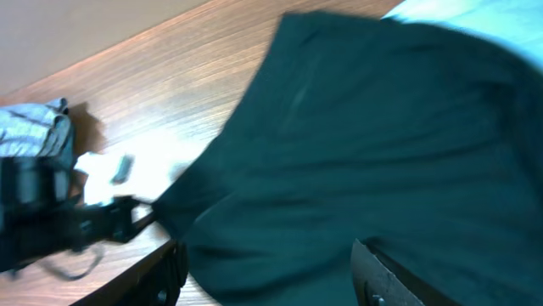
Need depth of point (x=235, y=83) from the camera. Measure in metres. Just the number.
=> 0.486
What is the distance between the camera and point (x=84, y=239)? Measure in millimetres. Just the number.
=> 343
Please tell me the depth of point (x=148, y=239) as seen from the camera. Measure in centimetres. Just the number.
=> 48.2
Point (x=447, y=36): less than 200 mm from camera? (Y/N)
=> N.
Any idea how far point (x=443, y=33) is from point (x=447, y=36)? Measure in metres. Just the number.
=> 0.008
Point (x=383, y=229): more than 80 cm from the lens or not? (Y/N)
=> N.
